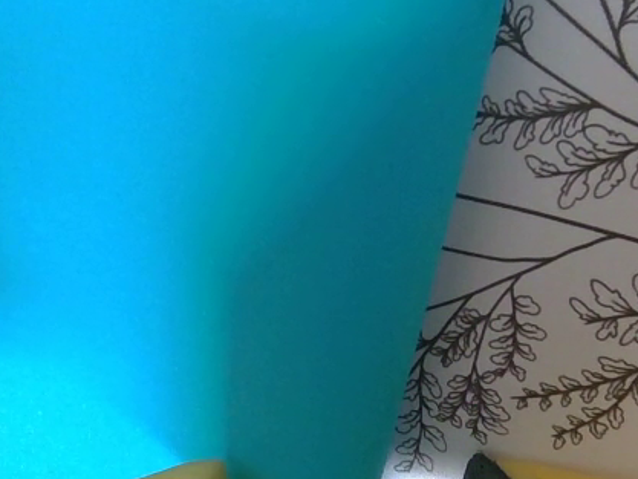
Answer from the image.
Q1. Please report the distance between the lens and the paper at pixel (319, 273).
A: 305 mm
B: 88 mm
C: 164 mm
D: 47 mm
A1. B

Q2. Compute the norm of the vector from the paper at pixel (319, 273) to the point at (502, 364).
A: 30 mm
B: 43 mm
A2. A

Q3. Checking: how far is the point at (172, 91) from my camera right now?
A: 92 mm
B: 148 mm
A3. A

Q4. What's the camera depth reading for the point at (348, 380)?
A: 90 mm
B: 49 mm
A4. A

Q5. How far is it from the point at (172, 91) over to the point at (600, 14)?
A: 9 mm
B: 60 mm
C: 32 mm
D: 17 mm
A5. B

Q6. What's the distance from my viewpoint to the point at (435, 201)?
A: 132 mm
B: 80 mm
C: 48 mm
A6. B

